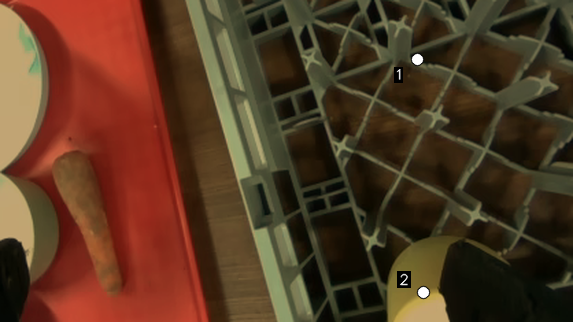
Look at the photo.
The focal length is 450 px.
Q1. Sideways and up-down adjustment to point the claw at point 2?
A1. right 3.4 inches, then down 3.7 inches

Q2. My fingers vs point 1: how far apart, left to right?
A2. right 5.2 inches

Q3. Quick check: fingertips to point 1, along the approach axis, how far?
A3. 9.2 inches

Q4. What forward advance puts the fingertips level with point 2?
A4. 3.0 inches

